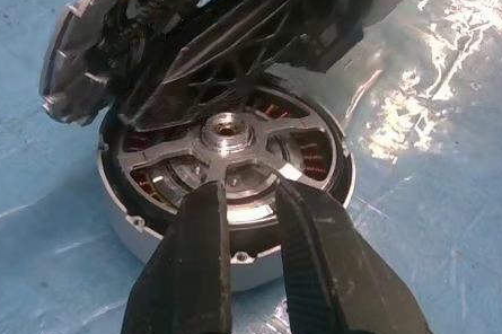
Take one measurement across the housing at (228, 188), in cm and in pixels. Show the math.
Actual size ≈ 8.7 cm
Endpoints: (107, 218), (352, 159)
Size in pixels = sqrt((352 - 107)^2 + (218 - 159)^2) = 252 px
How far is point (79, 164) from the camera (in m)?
0.189
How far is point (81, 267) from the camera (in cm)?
15.9
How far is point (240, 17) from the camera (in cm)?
13.9
